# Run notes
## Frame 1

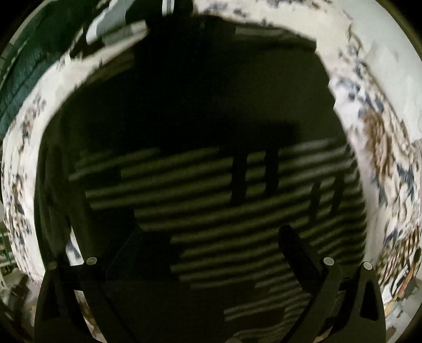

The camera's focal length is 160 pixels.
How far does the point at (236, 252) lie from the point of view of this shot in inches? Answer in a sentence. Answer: The depth is 5.5 inches.
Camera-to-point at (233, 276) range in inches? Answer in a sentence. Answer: That's 5.6 inches.
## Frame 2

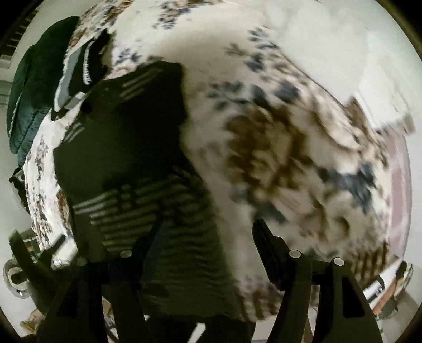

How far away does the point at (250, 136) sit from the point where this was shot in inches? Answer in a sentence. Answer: It's 10.3 inches away.
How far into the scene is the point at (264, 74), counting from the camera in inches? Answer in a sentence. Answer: It's about 9.9 inches away.
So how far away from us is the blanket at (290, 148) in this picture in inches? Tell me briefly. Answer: 9.8 inches.
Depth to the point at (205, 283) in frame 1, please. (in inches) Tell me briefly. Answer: Roughly 5.7 inches.
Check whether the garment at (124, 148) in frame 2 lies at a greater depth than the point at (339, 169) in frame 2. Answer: Yes.
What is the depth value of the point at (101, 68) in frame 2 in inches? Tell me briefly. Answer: Depth: 12.0 inches.
